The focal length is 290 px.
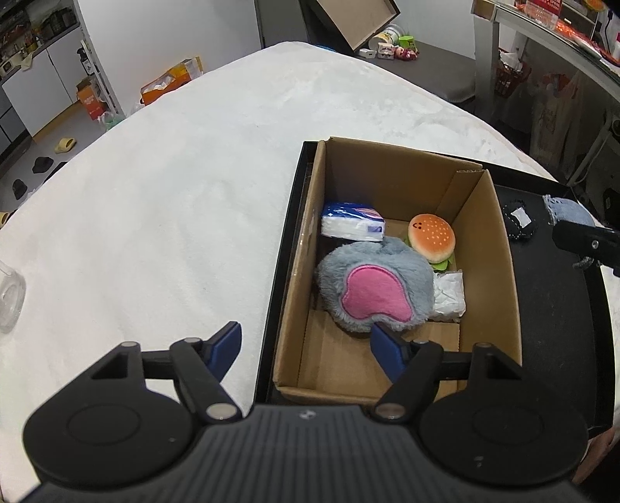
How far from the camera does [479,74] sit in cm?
45.2

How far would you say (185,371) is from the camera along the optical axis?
0.249ft

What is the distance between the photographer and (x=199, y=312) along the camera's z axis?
271 millimetres

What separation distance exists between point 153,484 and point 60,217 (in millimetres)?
544

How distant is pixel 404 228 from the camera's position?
295 mm

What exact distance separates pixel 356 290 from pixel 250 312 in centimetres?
11.5

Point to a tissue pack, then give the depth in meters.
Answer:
(353, 226), 0.229 meters

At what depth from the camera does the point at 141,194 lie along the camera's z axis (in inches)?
14.52

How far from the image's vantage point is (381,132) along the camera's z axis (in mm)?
393

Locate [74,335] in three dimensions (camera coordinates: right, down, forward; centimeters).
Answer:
(-28.6, 9.5, 26.2)

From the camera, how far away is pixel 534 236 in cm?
29.1

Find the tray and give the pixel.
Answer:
[558, 310]

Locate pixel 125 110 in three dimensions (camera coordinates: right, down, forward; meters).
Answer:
(-0.936, -0.769, 1.137)

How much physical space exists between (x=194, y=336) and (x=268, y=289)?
0.087m

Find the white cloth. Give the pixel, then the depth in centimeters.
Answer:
(174, 194), 36.1 centimeters

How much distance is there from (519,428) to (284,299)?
233 millimetres

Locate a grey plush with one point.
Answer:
[376, 286]

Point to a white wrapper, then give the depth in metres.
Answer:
(450, 298), 0.224 metres

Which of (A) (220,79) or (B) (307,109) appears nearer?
(B) (307,109)

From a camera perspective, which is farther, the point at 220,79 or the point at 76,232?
the point at 220,79

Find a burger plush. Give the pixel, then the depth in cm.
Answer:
[432,238], 24.6 cm

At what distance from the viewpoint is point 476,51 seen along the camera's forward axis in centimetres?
38.8

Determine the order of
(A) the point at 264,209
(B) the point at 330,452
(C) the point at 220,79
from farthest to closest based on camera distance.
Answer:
(C) the point at 220,79
(A) the point at 264,209
(B) the point at 330,452
